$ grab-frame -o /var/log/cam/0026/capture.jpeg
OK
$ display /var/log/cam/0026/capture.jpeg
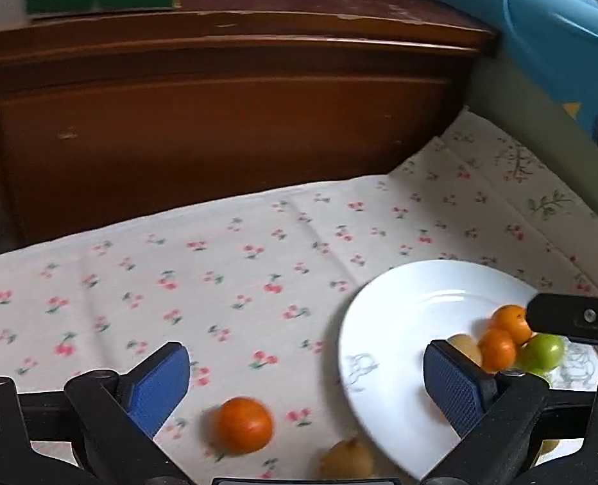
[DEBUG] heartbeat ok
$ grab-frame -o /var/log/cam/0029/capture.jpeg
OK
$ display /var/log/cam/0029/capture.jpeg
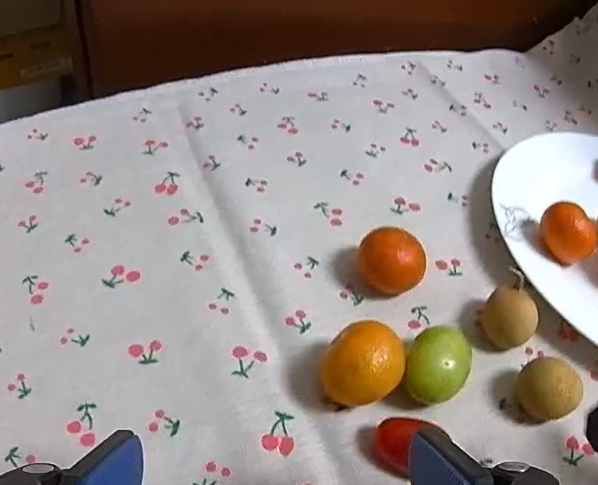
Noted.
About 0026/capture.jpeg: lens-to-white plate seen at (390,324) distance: 0.329 meters
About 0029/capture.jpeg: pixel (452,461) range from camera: 0.115 meters
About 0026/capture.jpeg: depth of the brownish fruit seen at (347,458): 0.236 meters
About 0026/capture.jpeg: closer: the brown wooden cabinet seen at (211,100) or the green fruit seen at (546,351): The green fruit
